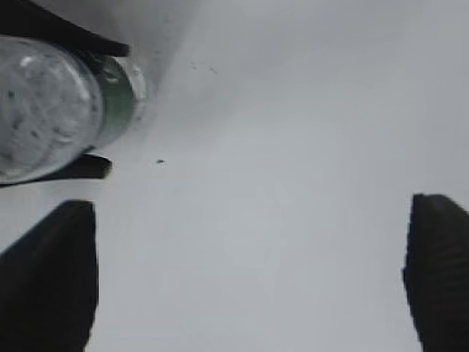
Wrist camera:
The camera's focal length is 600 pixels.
(1) Depth to the bottle at column 35, row 109, please.
Options: 4.9 centimetres | 10.4 centimetres | 22.2 centimetres | 47.3 centimetres
Solution: 22.2 centimetres
(2) Would the tool's pointing direction hit within 4.1 centimetres of the bottle at column 35, row 109?
Options: Yes | No
Solution: No
